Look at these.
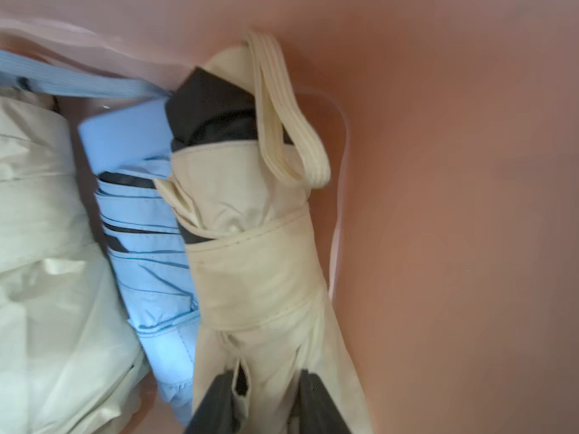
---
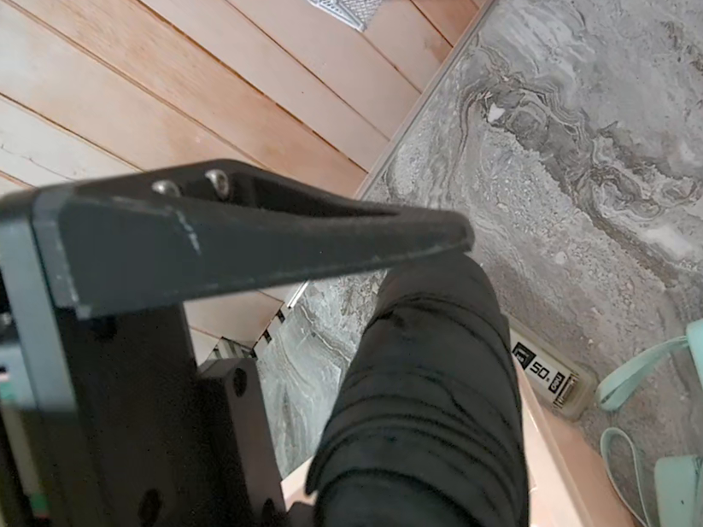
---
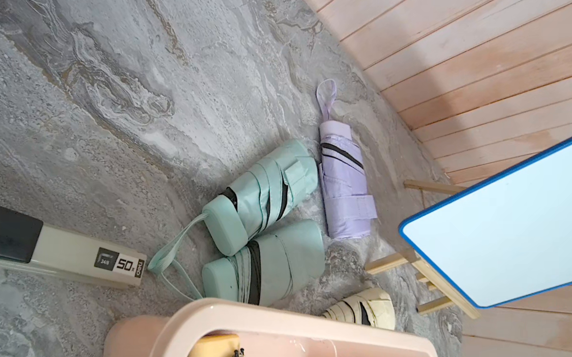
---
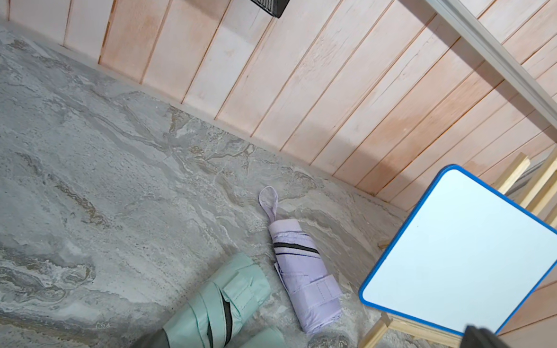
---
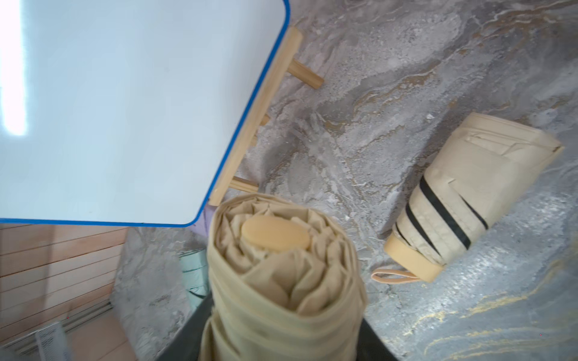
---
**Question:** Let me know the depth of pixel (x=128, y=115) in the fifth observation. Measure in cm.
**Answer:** 19.8 cm

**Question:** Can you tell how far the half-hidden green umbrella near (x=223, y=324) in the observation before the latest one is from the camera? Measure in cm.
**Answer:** 36.3 cm

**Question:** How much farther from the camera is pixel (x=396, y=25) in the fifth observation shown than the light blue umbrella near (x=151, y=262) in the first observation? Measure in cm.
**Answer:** 10.8 cm

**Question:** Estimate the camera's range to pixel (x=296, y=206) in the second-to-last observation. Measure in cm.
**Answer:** 57.9 cm

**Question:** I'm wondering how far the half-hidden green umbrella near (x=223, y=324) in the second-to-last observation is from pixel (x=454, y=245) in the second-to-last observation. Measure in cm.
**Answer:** 30.4 cm

